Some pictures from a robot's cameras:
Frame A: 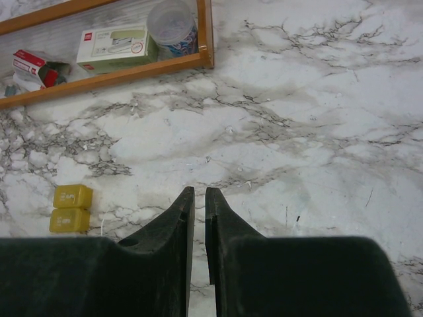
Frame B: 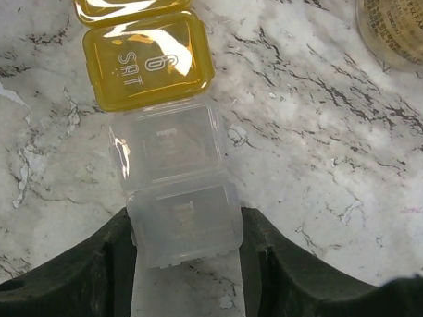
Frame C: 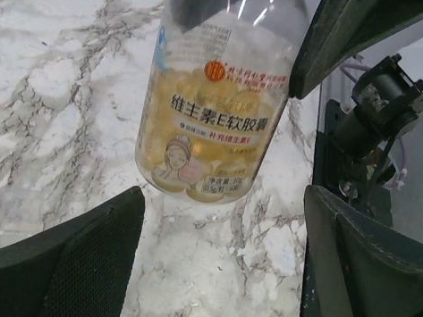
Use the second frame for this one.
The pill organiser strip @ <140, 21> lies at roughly 4.8 inches from the camera.
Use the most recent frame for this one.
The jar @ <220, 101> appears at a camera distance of 4.2 inches.
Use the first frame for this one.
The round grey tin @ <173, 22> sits 12.8 inches from the camera.
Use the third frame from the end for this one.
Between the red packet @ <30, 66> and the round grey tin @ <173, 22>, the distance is 9.0 inches.
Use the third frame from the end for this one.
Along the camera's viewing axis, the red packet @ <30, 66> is 15.0 inches out.
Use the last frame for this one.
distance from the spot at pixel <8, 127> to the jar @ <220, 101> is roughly 12.1 inches
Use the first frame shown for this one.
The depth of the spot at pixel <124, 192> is 13.0 inches.
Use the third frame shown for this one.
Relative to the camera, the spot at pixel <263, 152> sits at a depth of 5.0 inches.
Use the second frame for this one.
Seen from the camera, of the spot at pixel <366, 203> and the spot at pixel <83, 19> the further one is the spot at pixel <366, 203>.
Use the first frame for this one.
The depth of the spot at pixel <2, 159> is 15.9 inches.
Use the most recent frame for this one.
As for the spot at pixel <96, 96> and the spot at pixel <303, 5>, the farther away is the spot at pixel <96, 96>.
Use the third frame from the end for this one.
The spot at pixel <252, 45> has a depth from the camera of 13.7 inches.
